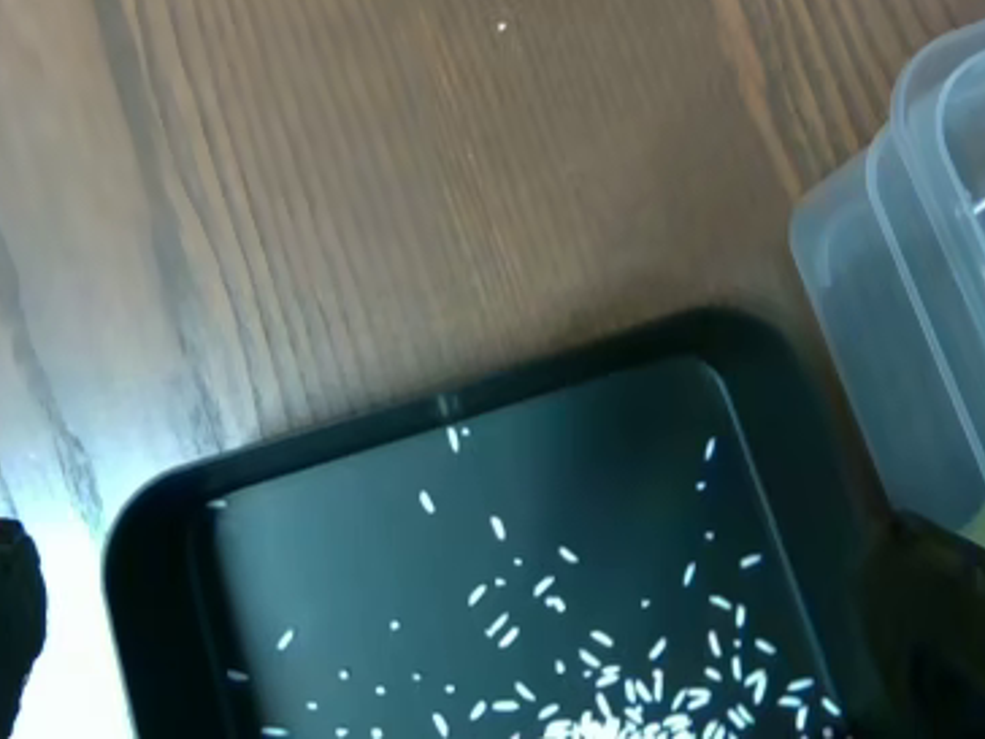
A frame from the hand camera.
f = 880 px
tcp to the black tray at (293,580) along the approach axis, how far 117 millimetres
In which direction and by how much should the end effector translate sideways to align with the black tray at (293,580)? left by 43 millimetres
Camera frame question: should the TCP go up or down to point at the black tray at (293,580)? down
